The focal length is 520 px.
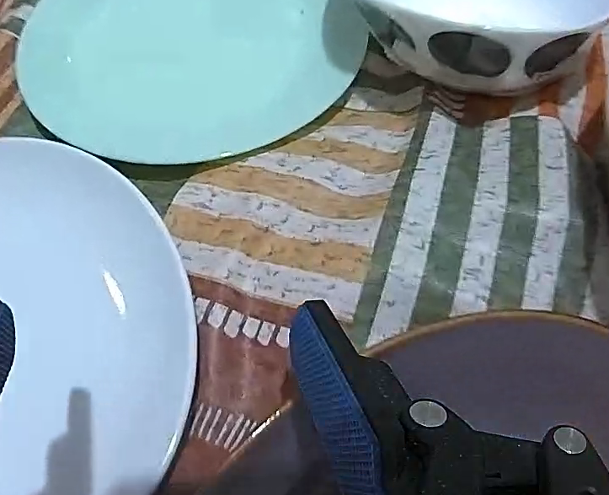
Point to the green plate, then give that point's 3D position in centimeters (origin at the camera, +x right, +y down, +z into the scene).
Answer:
(189, 46), at (-5.6, -10.3, 25.0)

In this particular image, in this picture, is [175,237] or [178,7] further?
[178,7]

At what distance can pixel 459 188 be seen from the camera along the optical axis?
0.601ft

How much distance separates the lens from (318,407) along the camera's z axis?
0.104 m

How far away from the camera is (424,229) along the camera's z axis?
17.9 centimetres

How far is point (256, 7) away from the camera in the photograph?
264 mm

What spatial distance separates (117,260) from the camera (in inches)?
7.12

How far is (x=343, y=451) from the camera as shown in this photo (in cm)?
9.0

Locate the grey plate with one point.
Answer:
(584, 376)

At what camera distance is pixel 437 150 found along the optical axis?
0.637 ft

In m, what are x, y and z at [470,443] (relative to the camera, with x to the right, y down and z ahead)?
(0.029, 0.032, 0.079)

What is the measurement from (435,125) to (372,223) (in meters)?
0.053

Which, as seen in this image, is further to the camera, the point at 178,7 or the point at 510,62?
the point at 178,7

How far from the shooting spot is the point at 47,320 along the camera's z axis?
17.7cm

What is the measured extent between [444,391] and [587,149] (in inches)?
4.43

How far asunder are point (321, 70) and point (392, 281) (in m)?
0.112

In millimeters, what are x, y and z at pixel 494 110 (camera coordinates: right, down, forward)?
(83, -53, 205)

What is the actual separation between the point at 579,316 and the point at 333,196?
0.336 ft

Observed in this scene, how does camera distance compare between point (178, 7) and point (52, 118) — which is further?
point (178, 7)
